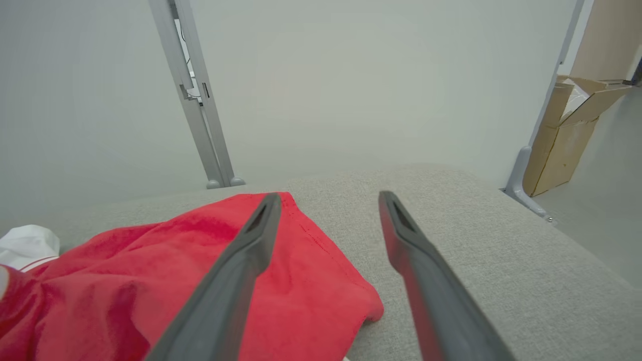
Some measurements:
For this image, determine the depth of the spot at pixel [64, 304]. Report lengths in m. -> 0.174
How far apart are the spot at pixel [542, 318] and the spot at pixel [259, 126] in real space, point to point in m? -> 0.628
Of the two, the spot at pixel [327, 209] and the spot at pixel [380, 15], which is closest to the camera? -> spot at pixel [327, 209]
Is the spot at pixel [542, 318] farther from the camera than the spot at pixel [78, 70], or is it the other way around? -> spot at pixel [78, 70]
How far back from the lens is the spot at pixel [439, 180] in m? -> 0.405
